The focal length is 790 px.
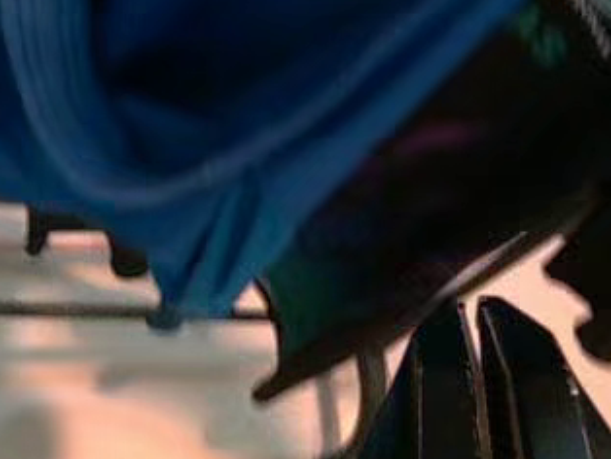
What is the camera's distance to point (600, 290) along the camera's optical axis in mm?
451

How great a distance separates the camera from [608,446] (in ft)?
0.246

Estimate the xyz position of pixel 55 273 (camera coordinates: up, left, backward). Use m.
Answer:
(-0.049, 0.276, -0.911)

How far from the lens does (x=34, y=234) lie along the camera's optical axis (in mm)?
883

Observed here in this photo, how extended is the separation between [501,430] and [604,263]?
15.69 inches

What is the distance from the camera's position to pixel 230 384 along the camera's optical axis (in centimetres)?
94.7

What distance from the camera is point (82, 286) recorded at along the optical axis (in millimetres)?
919

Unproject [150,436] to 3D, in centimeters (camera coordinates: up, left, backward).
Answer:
(-22.6, 16.6, -88.1)

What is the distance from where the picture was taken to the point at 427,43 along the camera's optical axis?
0.250 meters

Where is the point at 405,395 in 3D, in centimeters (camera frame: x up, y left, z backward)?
(-1.7, -1.0, -8.1)

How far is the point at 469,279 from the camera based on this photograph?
0.548 meters

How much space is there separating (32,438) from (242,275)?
0.542 m

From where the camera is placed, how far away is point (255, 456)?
921mm

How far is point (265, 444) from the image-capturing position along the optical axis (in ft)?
3.058
